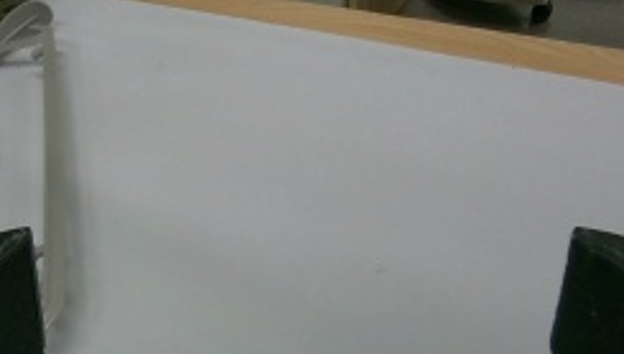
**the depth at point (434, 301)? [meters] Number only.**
0.255

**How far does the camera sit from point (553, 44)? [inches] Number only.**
18.6

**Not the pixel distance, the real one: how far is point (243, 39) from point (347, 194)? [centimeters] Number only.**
21.2

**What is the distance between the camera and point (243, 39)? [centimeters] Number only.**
46.6

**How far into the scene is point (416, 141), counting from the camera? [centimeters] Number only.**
35.1

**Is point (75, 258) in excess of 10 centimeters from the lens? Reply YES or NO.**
YES

